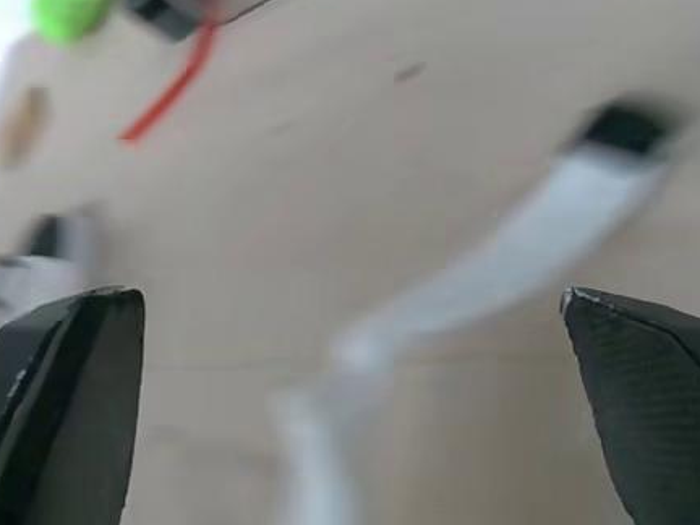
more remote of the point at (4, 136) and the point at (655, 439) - The point at (4, 136).
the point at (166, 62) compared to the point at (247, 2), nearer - The point at (247, 2).
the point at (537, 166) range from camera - 18.6 centimetres.
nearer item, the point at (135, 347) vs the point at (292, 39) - The point at (135, 347).
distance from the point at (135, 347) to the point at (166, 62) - 35.0 centimetres.
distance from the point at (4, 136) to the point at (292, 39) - 45.6 centimetres.
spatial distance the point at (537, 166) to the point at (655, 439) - 11.6 centimetres.
